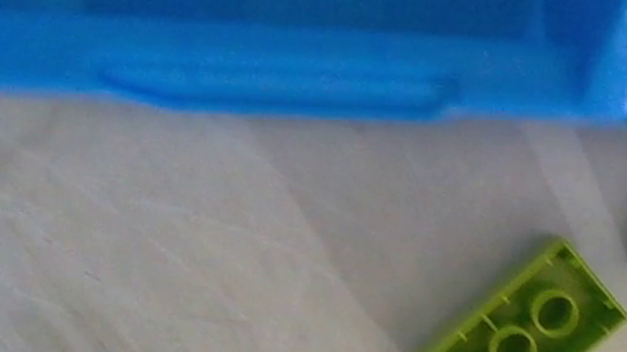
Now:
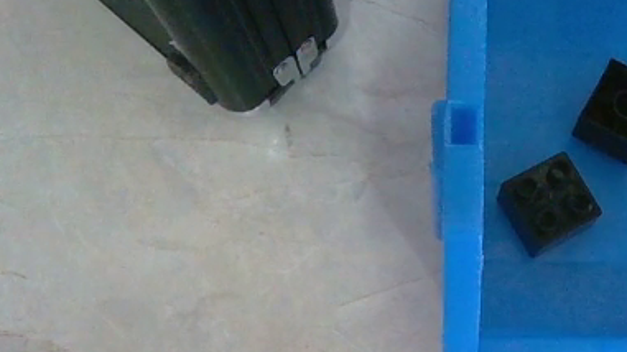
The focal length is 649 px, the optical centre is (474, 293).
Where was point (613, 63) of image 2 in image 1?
out of view
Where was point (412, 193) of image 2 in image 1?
out of view
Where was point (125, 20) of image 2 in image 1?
out of view
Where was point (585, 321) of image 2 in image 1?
[248, 15]
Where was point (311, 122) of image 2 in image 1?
out of view
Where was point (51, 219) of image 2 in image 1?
out of view
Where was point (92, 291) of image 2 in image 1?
out of view
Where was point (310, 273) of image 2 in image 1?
out of view
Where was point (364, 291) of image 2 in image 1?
out of view
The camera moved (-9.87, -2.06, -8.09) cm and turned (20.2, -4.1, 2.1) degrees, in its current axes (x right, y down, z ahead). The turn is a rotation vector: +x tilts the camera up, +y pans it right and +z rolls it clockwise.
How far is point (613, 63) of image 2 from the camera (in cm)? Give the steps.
Same point in image 1: out of view, so can't triangulate
Estimated depth ≈ 28.0 cm
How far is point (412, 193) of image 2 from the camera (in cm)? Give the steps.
Same point in image 1: out of view, so can't triangulate
Estimated depth ≈ 29.0 cm
